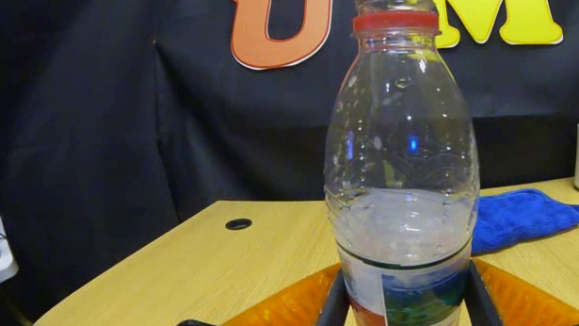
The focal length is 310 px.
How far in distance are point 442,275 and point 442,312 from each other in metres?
0.03

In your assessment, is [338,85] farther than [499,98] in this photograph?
Yes

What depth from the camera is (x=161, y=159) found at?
28.40 inches

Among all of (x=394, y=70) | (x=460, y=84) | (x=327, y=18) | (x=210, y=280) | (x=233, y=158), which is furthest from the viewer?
(x=233, y=158)

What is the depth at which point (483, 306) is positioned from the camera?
3.21 inches

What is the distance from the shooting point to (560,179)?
0.42 meters

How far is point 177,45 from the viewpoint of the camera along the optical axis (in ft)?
2.28

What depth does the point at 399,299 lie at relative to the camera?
0.10 metres

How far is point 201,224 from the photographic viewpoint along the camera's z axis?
1.832 ft

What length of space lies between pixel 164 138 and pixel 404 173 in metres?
0.74

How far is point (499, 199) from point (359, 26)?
447 millimetres

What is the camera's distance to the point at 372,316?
108 millimetres

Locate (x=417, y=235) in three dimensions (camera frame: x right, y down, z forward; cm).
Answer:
(3.9, 2.7, 8.5)

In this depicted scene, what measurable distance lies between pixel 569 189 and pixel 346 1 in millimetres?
645

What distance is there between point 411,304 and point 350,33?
0.58 meters

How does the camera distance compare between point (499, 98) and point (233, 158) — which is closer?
point (499, 98)

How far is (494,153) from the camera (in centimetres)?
45.9

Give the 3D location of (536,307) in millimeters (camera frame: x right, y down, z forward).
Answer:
(79, 64, 67)

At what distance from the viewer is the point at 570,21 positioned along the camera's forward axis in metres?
0.32

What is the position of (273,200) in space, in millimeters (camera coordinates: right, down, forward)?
(-40, 96, 693)

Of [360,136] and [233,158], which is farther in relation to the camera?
[233,158]

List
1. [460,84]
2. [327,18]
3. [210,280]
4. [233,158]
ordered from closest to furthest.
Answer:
[210,280]
[460,84]
[327,18]
[233,158]

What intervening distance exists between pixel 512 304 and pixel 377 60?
4.39 inches
